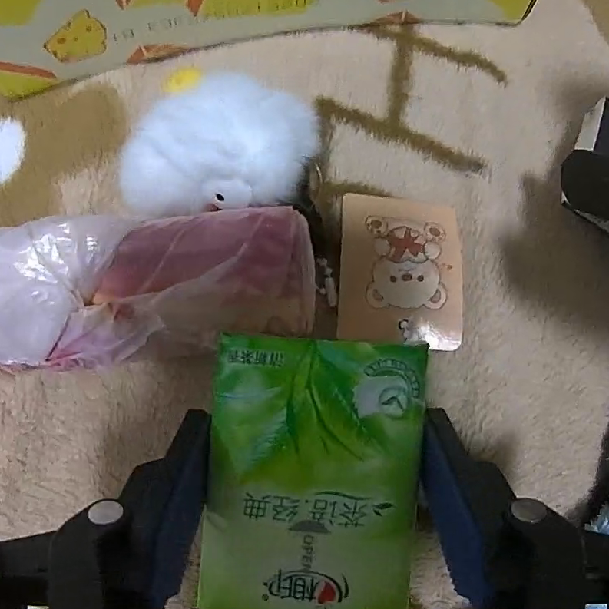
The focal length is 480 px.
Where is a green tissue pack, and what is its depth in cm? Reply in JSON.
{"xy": [316, 426], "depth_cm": 10.6}
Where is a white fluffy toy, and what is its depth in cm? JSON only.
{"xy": [226, 142], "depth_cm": 11.6}
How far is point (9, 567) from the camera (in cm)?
6.0
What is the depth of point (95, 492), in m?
0.14
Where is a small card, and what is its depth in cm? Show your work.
Position in the image: (401, 253)
Edges: (340, 269), (461, 274)
Apparent span = √((461 - 340)² + (274 - 269)²) = 121 px
True span ≈ 4.0 cm
Distance = focal length · true span / apparent span = 480 · 4.0 / 121 = 15.9 cm
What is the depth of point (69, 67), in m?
0.16
